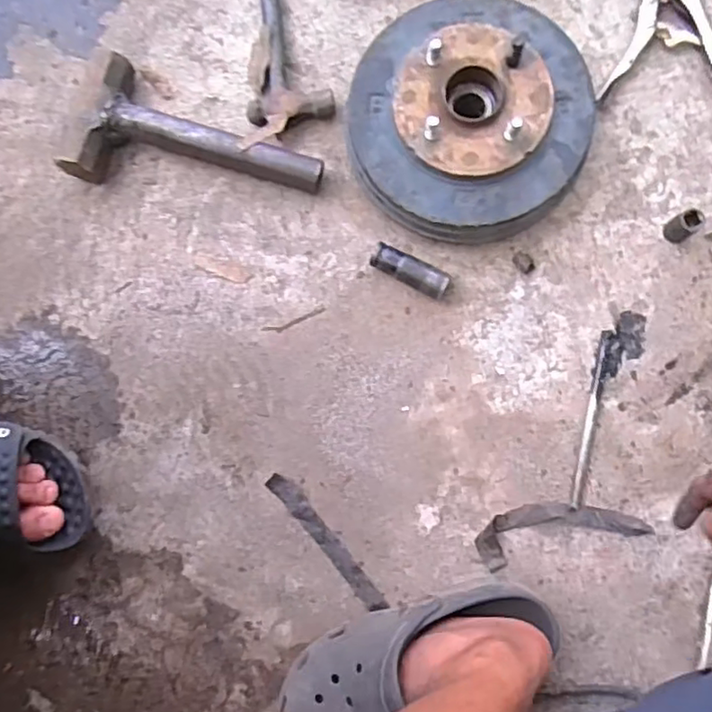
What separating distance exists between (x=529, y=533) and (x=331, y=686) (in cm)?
22.6

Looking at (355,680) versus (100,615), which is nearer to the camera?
(355,680)

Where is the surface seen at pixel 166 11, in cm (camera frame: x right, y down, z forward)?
(-19.9, -36.3, 66.2)

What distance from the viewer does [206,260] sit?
633 millimetres

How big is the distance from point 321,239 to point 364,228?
0.147 feet

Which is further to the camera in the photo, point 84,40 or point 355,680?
point 84,40

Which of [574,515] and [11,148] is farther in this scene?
[11,148]

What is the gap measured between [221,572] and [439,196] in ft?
1.353

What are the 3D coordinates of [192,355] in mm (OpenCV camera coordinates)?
(-163, 0, 628)

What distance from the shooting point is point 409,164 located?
0.579m

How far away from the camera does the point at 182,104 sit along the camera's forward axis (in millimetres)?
651

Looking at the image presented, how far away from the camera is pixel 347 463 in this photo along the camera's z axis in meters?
0.611

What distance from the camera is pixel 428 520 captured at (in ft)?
1.977

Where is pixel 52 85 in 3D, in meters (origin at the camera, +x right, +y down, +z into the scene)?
(-0.317, -0.282, 0.656)

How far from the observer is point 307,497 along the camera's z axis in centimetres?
60.9

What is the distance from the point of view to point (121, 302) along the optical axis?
25.08 inches

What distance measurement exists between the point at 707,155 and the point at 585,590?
0.436 m

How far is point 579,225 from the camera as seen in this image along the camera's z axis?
619mm

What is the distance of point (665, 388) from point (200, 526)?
0.467m

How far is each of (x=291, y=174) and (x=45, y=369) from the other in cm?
31.7

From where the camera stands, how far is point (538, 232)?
0.621 m
